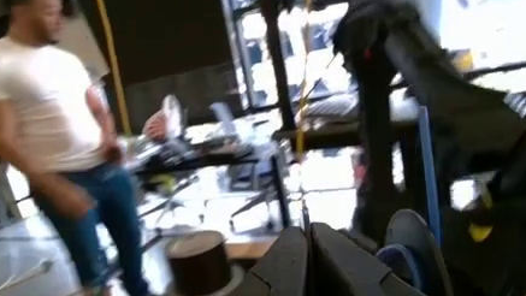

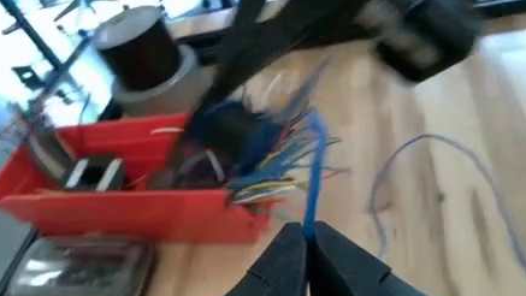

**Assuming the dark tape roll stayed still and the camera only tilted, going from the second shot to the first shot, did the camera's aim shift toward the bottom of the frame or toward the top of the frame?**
Toward the top of the frame.

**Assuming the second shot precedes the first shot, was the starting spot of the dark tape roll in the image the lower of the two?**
No.

